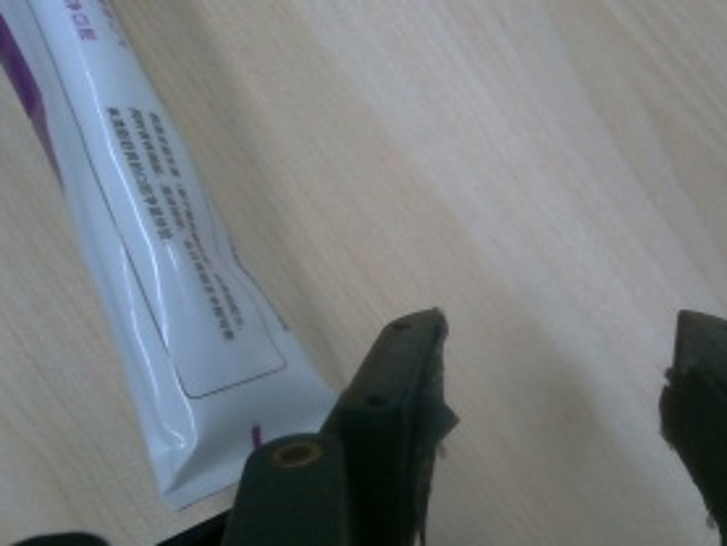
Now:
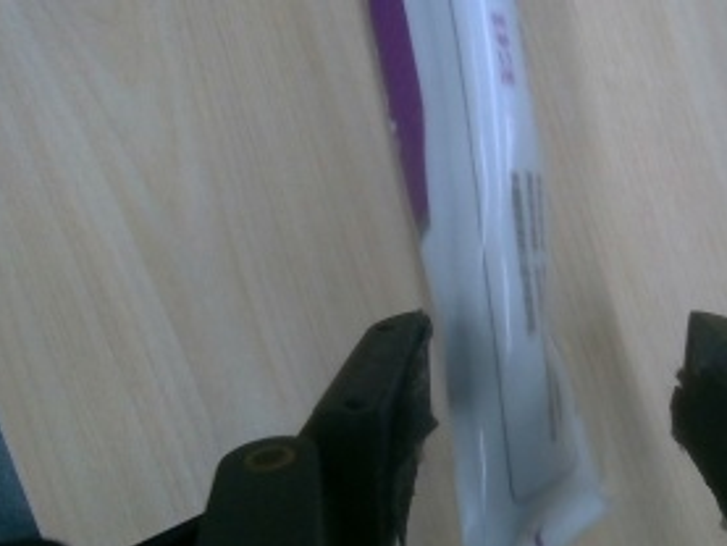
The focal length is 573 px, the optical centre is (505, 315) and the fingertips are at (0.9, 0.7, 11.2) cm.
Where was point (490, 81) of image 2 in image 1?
[71, 39]
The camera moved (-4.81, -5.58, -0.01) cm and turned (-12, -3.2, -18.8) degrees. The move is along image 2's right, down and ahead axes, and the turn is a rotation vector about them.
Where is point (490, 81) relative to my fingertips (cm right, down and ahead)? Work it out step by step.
Match in image 1: (71, 39)
Lens distortion: small
Without the rotation = (71, 39) rotated by (12, 3.2, 18.8) degrees = (198, -256)
Shift in y = -256 - 81 = -337 px
Pixels from centre = -256 - 315 = -571 px
Depth = (focal length × move down - pixels from centre × move ahead) / shift = (573 × (-5.58) - (-571) × (-0.01)) / (-337) = (-3197.34 - 5.71) / (-337) = -3203.05 / (-337) = 9.5 cm
Right of the camera = (x - centre x) × depth / focal length = (490 - 505) × 9.5 / 573 = -0.2 cm
Down from the camera = (y - centre y) × depth / focal length = (81 - 315) × 9.5 / 573 = -3.9 cm
Offset = (right, down, depth) - fingertips = (-0.2, -3.9, 9.5) - (0.9, 0.7, 11.2) = (-1.1, -4.6, -1.7) cm
Is that point where the fingertips would close? no
